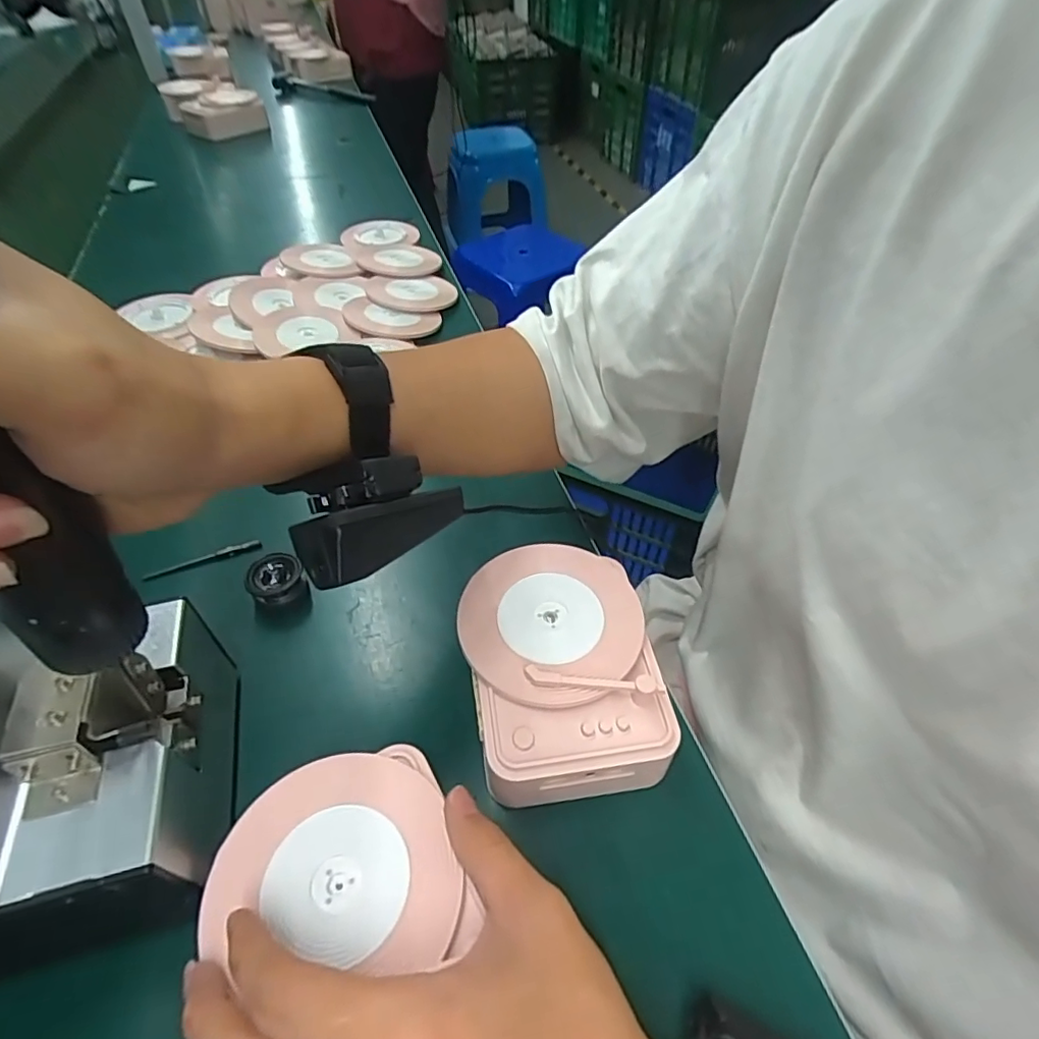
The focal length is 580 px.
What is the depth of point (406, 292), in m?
0.65
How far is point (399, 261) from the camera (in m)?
0.71
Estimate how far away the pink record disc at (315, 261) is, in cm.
68.7
